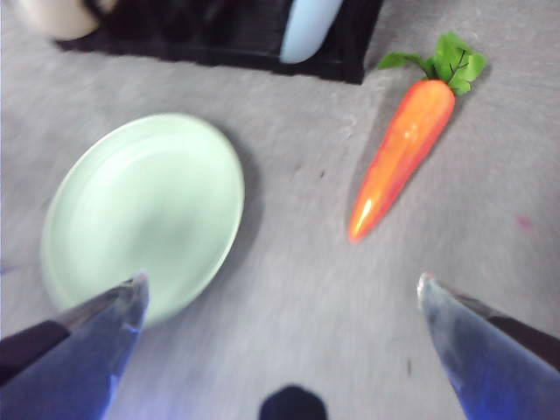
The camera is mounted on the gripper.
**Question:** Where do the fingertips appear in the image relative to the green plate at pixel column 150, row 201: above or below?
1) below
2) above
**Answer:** 1) below

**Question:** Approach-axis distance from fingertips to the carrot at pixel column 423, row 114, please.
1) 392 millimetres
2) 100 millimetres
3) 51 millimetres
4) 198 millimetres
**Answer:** 4) 198 millimetres

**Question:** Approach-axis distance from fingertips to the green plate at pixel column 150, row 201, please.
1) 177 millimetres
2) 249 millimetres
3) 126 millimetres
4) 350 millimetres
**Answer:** 2) 249 millimetres

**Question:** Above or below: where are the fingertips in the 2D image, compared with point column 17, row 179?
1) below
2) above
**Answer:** 1) below

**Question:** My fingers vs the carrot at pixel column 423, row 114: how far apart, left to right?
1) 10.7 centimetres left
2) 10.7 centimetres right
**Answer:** 2) 10.7 centimetres right

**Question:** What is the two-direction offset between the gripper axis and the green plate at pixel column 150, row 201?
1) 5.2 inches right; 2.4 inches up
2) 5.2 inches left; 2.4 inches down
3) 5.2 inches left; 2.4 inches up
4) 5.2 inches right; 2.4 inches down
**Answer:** 2) 5.2 inches left; 2.4 inches down

